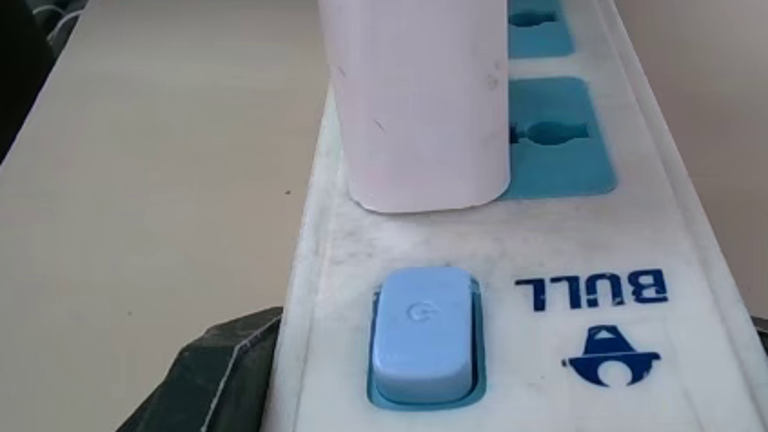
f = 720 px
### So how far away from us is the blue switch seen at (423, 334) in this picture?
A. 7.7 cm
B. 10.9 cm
A. 7.7 cm

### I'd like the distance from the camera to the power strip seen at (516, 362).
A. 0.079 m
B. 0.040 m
A. 0.079 m

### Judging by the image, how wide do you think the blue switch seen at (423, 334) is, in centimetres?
1.1 cm

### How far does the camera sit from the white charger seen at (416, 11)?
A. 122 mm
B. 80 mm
B. 80 mm

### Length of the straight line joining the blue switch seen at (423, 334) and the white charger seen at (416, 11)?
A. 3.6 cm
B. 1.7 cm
A. 3.6 cm

